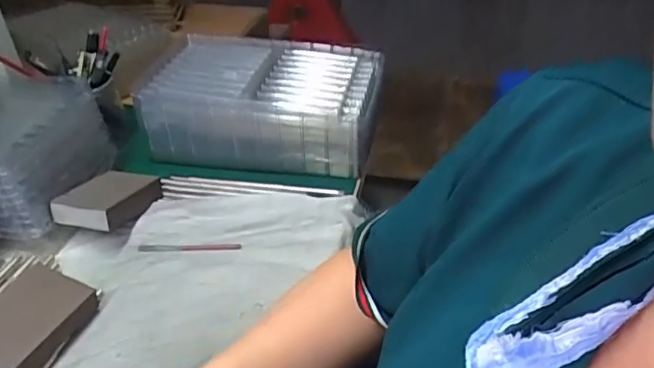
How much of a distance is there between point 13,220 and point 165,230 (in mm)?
146

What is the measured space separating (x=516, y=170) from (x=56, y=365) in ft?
1.370

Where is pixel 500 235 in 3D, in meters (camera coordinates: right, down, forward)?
(0.079, 0.023, 0.251)

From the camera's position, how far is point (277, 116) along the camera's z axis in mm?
630

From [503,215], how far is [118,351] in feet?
1.218

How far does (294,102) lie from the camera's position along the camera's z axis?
0.625m

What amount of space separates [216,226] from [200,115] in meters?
0.151

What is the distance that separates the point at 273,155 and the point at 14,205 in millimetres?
279

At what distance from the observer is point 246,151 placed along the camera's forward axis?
2.220 feet

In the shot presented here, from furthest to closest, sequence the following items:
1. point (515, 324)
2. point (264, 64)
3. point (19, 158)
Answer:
point (264, 64) → point (19, 158) → point (515, 324)

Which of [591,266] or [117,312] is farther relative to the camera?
[117,312]

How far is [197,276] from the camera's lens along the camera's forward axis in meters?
0.540

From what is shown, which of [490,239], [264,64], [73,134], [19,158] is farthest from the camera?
[264,64]

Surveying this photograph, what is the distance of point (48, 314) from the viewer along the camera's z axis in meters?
0.476

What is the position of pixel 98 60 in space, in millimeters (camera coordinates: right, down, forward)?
(-296, -160, 716)

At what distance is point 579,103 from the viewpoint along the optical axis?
0.793 ft

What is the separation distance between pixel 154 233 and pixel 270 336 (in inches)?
10.13

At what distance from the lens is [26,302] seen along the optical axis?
47.8 cm

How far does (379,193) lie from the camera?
1.770 metres

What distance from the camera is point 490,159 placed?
0.868 ft

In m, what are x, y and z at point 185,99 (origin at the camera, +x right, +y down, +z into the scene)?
(-0.169, -0.101, 0.657)

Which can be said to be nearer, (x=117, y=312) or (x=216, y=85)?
(x=117, y=312)

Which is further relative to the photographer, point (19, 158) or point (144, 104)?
point (144, 104)
